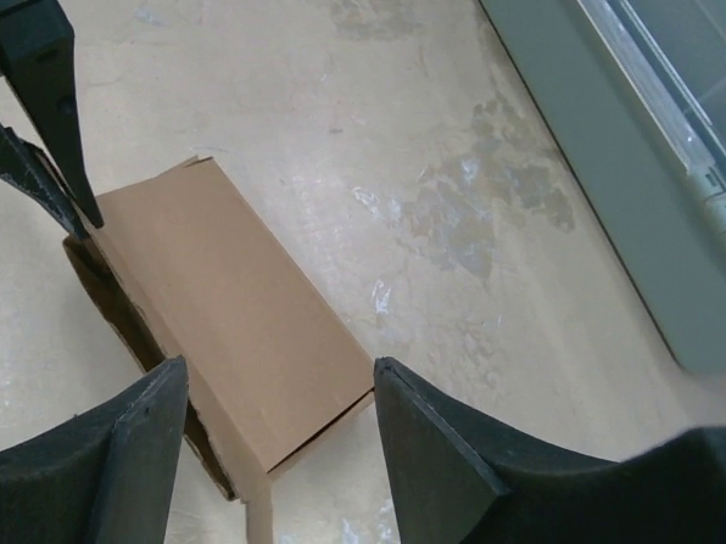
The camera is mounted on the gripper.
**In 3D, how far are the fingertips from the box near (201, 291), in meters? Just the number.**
0.146

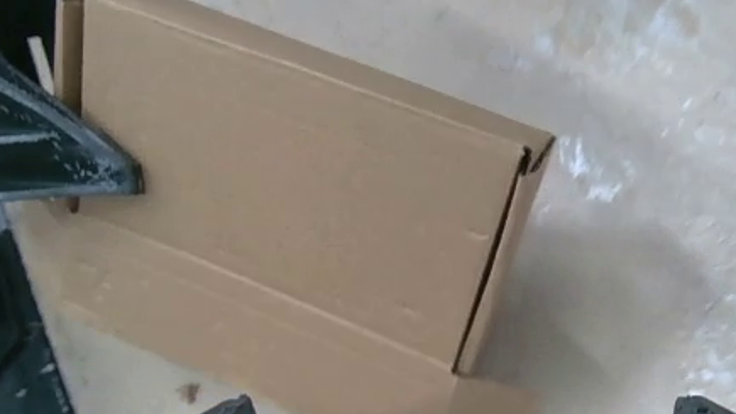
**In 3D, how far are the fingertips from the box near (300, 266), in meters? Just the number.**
0.149

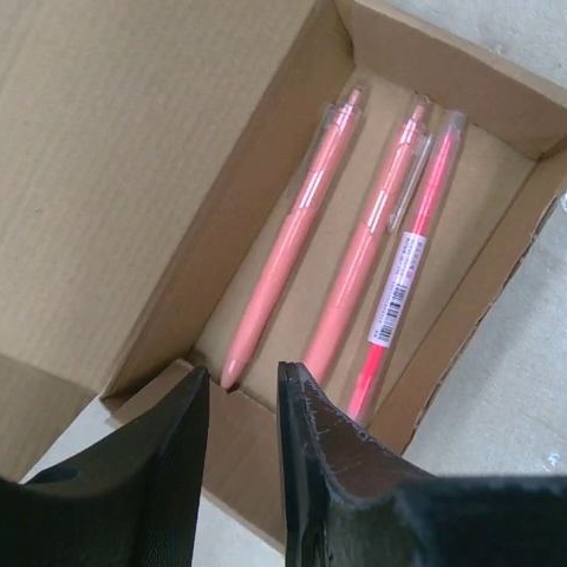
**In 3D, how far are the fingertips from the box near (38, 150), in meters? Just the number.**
0.101

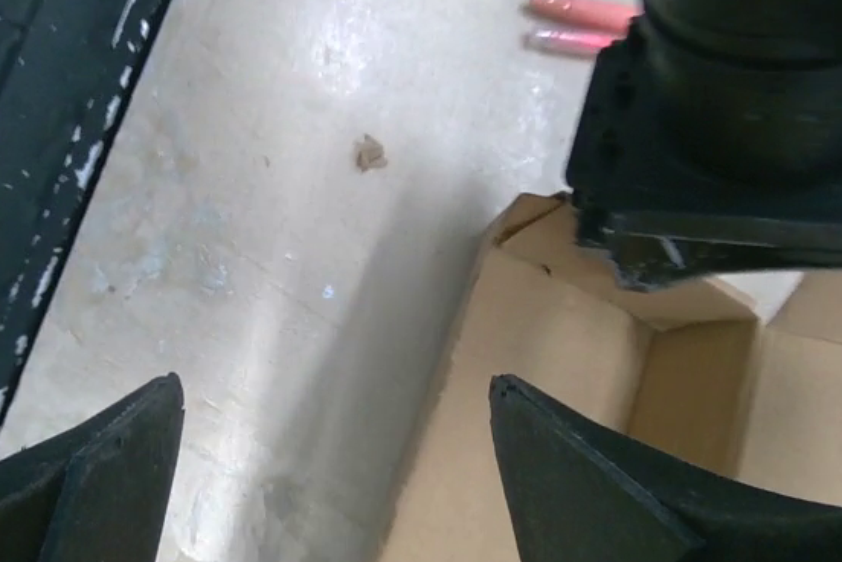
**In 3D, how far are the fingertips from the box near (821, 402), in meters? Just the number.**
0.196

